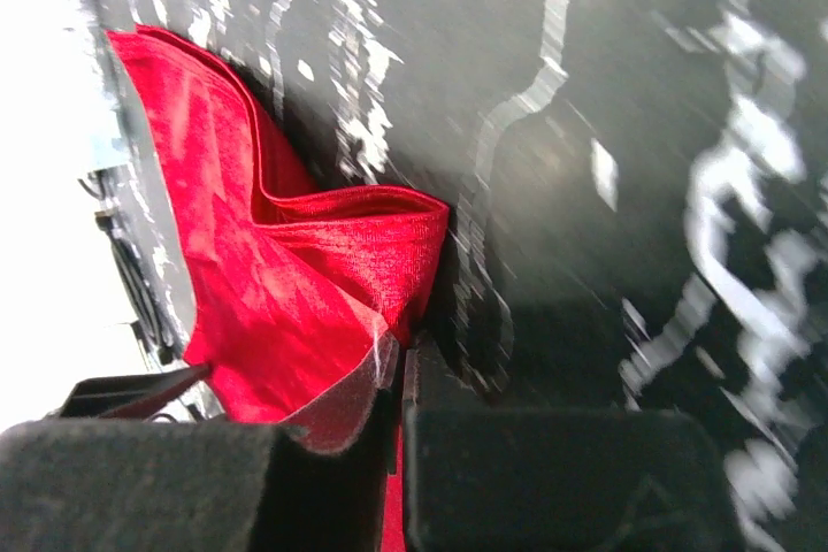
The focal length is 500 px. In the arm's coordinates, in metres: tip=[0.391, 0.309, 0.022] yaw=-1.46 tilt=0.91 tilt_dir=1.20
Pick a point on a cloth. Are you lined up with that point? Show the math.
Cloth: pixel (313, 261)
Where the gripper would land if lowered vertically: (420, 332)
Error right in the image ≈ -0.027 m
Error up in the image ≈ 0.021 m
Image right, in the arm's axes = (cos(yaw), sin(yaw)) = (cos(-1.46), sin(-1.46)) = (0.111, -0.994)
Image up, in the arm's axes = (-sin(yaw), cos(yaw)) = (0.994, 0.111)
Move = error right · image right + error up · image up = -0.027 · (0.111, -0.994) + 0.021 · (0.994, 0.111) = (0.018, 0.029) m
Goal = tip + move = (0.391, 0.309) + (0.018, 0.029) = (0.409, 0.338) m
Distance to move = √(0.018² + 0.029²) = 0.034 m
Lined up (within 0.02 m)? 0.034 ≥ 0.02, so no
